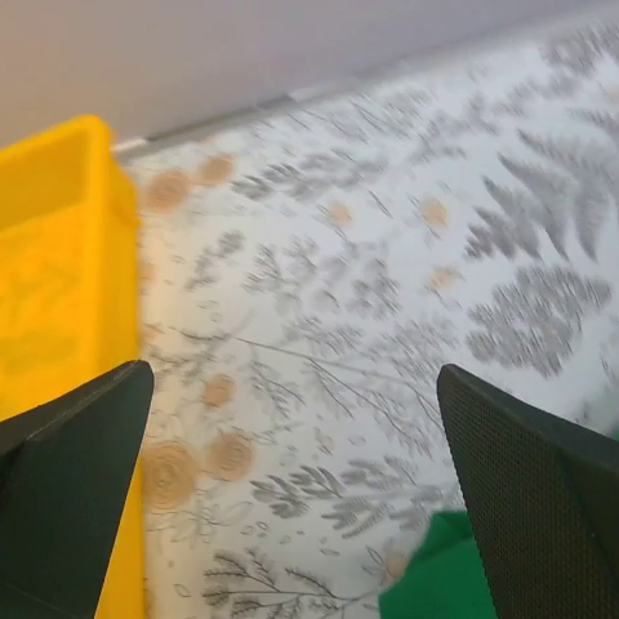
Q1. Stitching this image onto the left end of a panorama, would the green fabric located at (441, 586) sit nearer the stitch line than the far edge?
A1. yes

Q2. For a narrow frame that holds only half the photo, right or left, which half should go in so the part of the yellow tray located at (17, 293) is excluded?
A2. right

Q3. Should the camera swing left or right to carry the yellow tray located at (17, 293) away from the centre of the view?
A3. right

